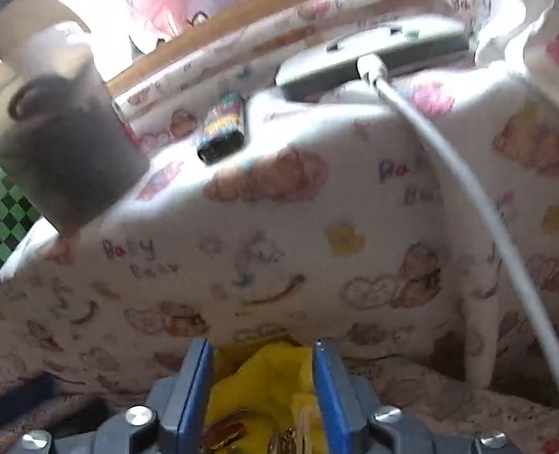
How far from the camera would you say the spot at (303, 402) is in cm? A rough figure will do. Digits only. 15
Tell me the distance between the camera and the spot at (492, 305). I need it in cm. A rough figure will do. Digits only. 14
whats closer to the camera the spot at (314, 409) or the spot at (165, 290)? spot at (314, 409)
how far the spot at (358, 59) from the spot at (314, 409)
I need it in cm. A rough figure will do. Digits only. 16
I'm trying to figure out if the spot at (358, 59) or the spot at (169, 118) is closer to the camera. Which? spot at (358, 59)
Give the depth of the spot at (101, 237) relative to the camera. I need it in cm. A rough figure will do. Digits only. 16
